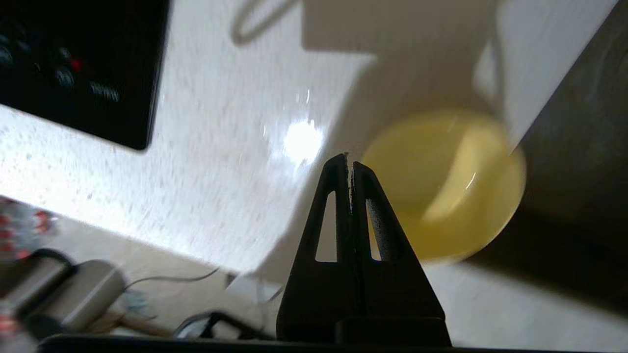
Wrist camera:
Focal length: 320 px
**Can you tell how far point column 101, row 121 is from the camera? (Unit: millimetres)**
276

**Find the distance between point column 351, row 16 and the camera. (Unit: millimetres)**
233

**Do you see a yellow bowl anywhere? Yes or no?**
Yes

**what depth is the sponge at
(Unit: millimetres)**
Not in the image

